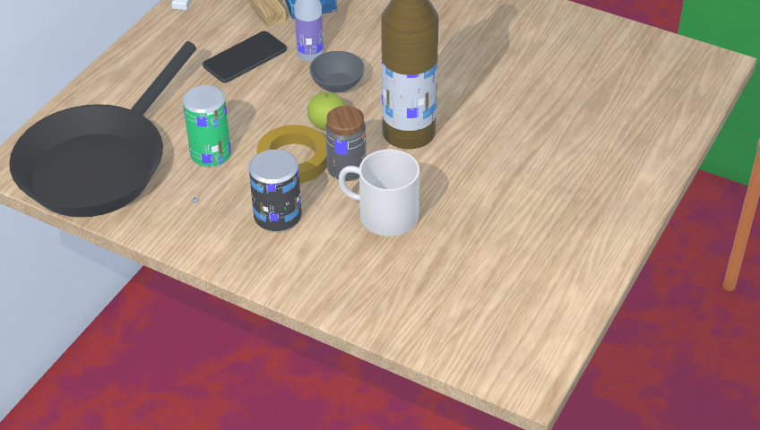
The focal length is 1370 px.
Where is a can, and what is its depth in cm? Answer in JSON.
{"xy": [275, 190], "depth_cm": 203.0}
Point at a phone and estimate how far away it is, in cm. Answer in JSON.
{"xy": [244, 56], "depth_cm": 238.5}
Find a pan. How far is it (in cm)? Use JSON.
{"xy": [93, 152], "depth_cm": 222.1}
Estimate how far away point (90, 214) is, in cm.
211.2
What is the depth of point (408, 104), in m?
2.159
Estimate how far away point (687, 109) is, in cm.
229.0
